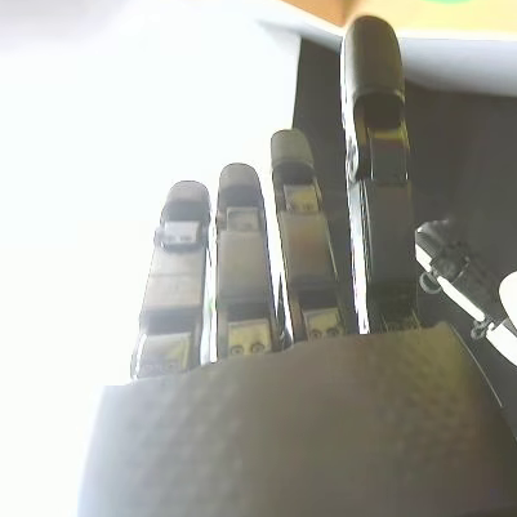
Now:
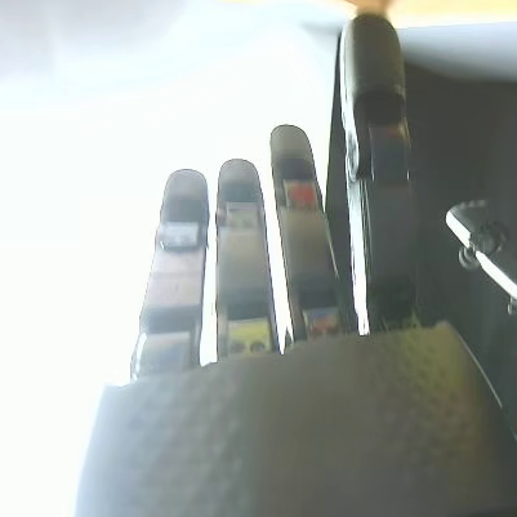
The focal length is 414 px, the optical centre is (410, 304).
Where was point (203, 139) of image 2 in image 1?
[151, 143]
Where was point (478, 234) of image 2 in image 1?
[439, 259]
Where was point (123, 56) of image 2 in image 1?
[61, 50]
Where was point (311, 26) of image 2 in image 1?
[274, 29]
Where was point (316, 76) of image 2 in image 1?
[279, 81]
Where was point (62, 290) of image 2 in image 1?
out of view
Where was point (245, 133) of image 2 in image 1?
[199, 138]
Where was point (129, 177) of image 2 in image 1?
[66, 181]
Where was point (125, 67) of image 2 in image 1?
[64, 62]
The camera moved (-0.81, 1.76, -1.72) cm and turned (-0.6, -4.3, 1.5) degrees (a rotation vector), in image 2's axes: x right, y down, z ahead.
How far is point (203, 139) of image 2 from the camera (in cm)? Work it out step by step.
Match in image 1: (151, 143)
Lens distortion: too large to triangulate
Depth by eye ≈ 39.9 cm
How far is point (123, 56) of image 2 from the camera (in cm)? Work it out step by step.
Match in image 1: (61, 50)
Lens distortion: too large to triangulate
Depth by eye ≈ 32.7 cm
